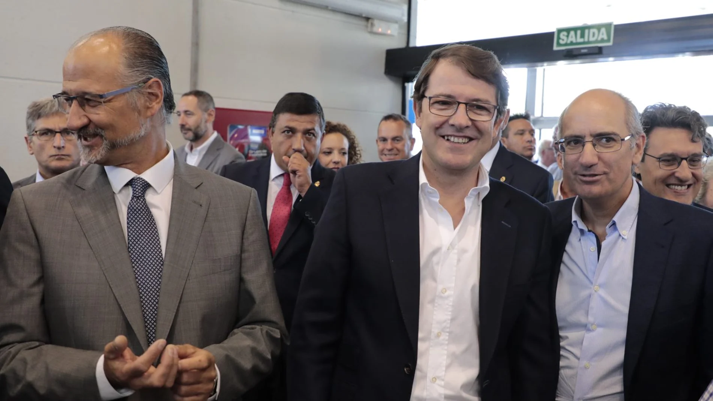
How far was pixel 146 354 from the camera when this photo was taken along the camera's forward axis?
1.44 m

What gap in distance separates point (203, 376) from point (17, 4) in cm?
567

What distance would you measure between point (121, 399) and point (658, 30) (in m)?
6.33

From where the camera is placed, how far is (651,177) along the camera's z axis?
8.61ft

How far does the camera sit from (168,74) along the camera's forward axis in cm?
187

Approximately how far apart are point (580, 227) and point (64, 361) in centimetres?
160

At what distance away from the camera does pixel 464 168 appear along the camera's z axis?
1.80 m

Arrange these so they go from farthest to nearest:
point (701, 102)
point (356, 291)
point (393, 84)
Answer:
point (393, 84)
point (701, 102)
point (356, 291)

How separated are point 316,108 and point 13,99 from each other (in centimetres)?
422

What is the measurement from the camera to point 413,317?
1700 millimetres

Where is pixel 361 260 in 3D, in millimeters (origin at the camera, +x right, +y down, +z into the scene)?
(14, 172, 1771)

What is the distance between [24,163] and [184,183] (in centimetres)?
496

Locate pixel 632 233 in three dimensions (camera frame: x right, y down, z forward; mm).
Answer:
(898, 107, 1998)

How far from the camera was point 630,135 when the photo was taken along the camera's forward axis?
2.04 meters

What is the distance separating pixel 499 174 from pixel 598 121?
1.38 metres

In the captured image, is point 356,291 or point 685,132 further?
point 685,132

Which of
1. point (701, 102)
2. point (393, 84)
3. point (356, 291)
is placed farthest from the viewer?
point (393, 84)

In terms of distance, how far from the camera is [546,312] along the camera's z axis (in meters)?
1.91

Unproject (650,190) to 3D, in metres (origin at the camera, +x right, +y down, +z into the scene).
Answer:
(1.27, -0.04, 2.66)

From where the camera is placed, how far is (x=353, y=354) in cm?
180

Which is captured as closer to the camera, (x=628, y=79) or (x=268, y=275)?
(x=268, y=275)

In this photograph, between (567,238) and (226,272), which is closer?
(226,272)

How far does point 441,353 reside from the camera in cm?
173
